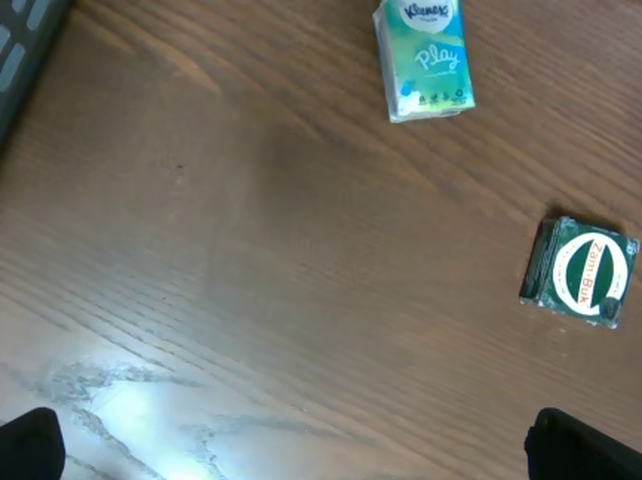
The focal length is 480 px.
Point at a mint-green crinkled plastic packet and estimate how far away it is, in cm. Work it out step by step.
Position in the image: (427, 82)
Edge pixels: (381, 63), (465, 51)
Size in pixels = sqrt((465 - 381)^2 + (63 - 51)^2) = 85 px
Actual size ≈ 5.2 cm
Distance = focal length * actual size / size in pixels = 480 * 5.2 / 85 = 29.4 cm
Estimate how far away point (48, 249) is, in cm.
30.7
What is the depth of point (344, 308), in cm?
33.0
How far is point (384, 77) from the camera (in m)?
0.317
